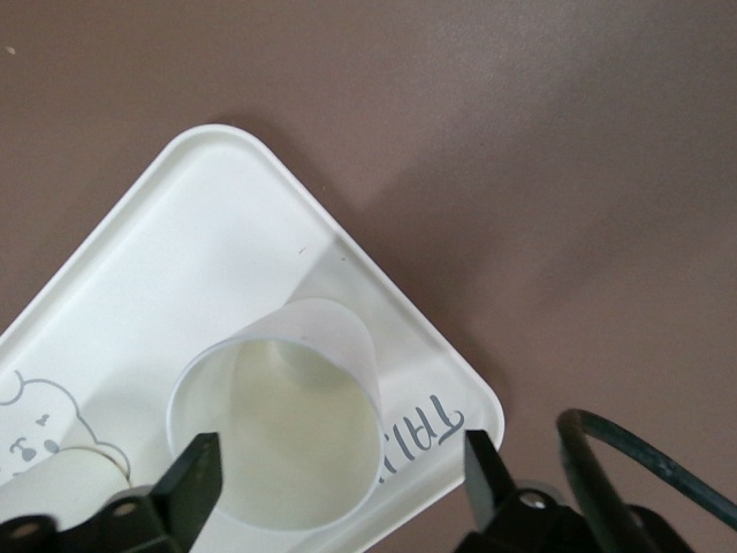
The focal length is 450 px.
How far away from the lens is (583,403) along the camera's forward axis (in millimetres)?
230

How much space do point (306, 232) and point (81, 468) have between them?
17.9 centimetres

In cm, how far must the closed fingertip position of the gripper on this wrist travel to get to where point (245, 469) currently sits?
3.9

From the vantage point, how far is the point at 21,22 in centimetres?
20.8

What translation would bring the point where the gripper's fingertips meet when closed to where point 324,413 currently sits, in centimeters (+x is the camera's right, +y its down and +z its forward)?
(-1.2, 0.5, 5.1)

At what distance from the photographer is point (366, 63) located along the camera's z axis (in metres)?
0.201

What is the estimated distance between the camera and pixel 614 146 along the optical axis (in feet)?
0.657

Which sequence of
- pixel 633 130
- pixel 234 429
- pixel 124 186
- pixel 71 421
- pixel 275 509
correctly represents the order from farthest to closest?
pixel 71 421
pixel 124 186
pixel 633 130
pixel 234 429
pixel 275 509

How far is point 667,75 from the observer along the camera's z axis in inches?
7.57

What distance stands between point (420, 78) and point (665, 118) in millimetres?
110

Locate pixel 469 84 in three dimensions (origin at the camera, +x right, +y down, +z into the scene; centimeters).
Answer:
(4.4, -8.7, 19.9)

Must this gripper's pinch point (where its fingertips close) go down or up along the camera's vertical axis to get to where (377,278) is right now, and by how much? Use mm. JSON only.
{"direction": "up", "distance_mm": 60}

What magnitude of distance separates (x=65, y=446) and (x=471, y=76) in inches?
11.76

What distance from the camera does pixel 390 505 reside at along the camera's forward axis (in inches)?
9.75

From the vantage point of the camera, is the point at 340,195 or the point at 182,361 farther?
the point at 182,361

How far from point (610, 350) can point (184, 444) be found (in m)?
0.198

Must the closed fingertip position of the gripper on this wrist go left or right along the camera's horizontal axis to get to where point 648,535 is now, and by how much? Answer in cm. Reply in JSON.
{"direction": "right", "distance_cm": 6.7}

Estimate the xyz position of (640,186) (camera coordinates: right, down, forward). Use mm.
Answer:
(124, -42, 203)

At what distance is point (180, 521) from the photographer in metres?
0.120

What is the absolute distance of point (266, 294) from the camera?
226 millimetres

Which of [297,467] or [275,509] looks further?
[297,467]

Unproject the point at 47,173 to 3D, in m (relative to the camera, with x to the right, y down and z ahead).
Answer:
(-0.164, -0.053, 0.224)

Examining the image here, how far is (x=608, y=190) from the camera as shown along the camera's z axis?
205 millimetres

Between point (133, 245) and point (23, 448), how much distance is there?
0.149 m

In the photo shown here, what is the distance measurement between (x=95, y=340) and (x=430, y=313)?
181 mm

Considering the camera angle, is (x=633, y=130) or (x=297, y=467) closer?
(x=297, y=467)

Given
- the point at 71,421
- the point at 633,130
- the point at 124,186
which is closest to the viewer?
the point at 633,130
